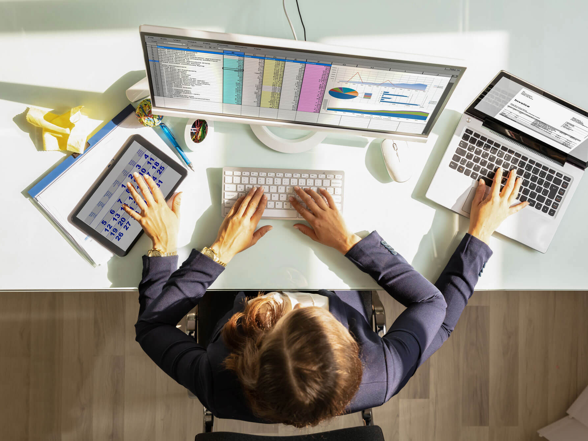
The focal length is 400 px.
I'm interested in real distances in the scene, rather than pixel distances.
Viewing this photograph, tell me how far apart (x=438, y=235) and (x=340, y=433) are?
22.6 inches

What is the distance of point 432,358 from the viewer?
172 cm

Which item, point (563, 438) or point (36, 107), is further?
point (563, 438)

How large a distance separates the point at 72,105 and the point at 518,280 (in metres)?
1.30

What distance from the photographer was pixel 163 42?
2.41ft

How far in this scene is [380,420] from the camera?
1716mm

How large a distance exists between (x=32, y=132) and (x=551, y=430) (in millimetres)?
2213

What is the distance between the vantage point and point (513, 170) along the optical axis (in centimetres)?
108

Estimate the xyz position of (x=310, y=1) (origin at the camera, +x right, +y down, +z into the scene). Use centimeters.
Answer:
(5, -60, 109)

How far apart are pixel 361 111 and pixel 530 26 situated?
25.4 inches

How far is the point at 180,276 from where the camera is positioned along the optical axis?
1020 mm

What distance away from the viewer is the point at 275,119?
959 mm

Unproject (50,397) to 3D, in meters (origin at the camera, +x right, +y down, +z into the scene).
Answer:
(-0.99, 0.72, 1.65)

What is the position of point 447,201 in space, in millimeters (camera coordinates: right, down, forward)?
(426, -54, 1095)

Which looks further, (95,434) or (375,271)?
(95,434)

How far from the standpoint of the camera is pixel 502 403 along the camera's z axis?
1740 mm

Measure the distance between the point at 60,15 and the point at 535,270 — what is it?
1.45 metres

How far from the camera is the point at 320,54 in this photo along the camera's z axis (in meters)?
0.73

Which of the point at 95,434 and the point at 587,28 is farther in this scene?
the point at 95,434

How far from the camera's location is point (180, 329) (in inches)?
44.9

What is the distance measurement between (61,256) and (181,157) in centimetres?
40
